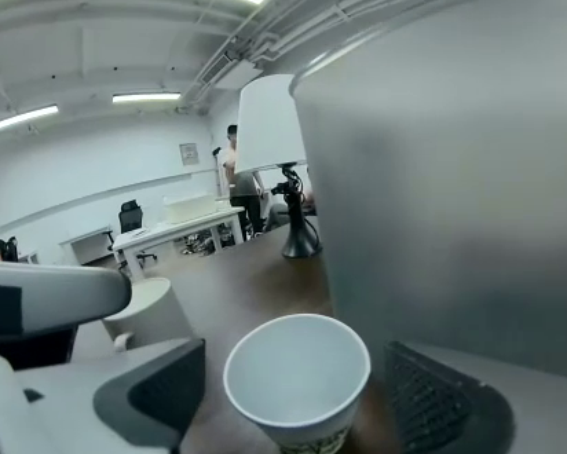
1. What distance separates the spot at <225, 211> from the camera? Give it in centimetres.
approximately 148.4 centimetres
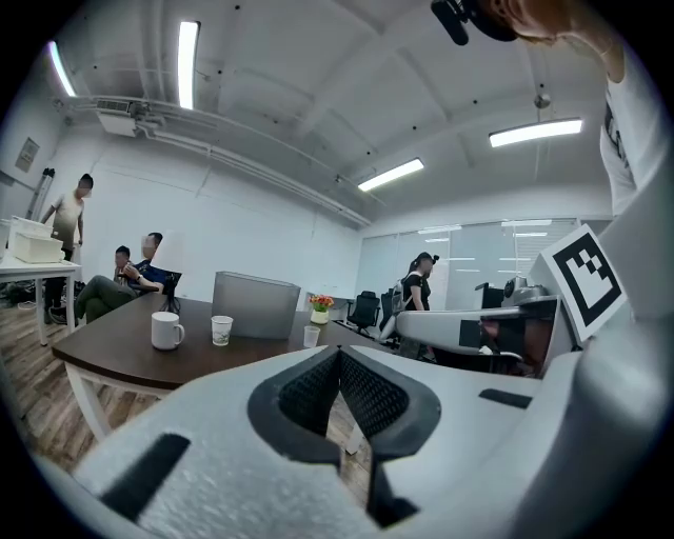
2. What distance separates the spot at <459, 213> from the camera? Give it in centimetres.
approximately 232.5 centimetres
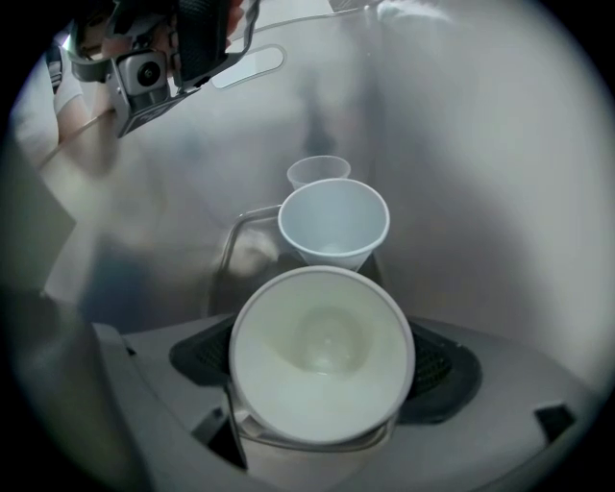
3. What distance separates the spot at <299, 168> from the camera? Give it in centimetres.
approximately 16.1 centimetres
